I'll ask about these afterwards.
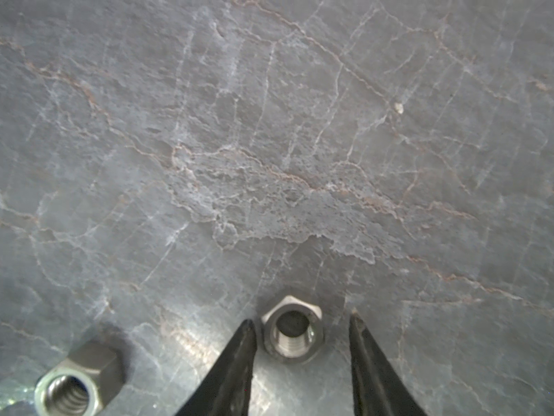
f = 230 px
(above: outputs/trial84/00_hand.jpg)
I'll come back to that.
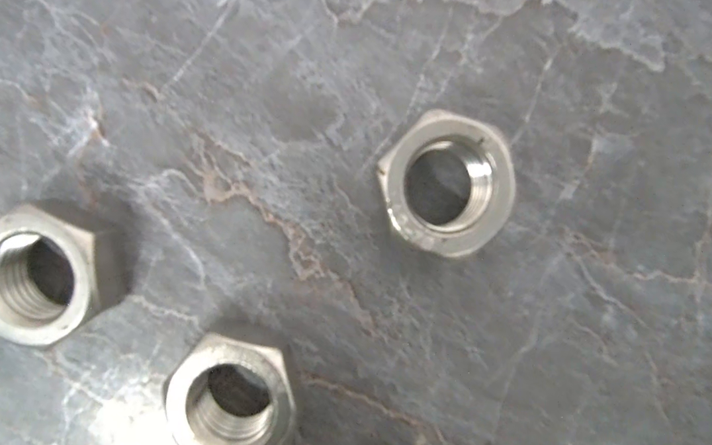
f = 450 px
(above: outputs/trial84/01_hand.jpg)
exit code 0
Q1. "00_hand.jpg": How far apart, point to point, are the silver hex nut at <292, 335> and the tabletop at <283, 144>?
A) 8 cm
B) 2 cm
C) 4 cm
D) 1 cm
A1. A

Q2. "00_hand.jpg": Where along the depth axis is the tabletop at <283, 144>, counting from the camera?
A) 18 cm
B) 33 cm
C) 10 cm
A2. C

